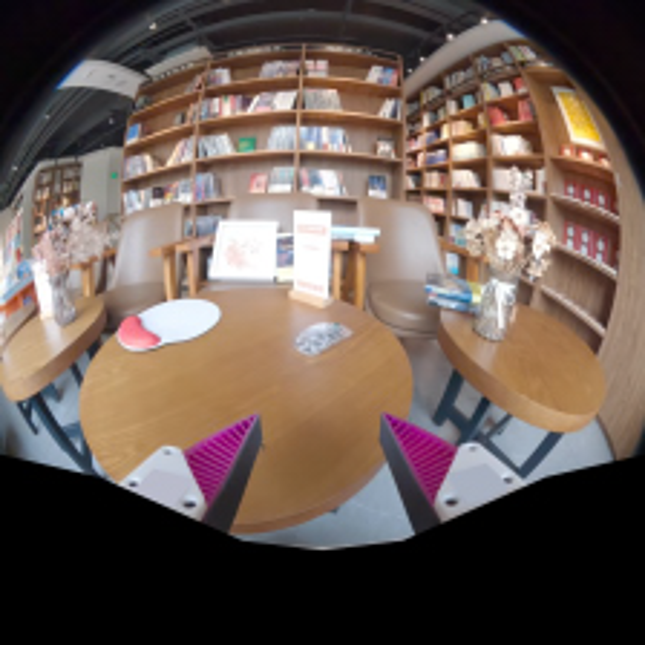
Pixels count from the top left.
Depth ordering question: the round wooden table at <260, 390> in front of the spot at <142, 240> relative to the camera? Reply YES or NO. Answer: YES
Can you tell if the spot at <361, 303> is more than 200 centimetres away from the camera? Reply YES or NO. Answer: NO
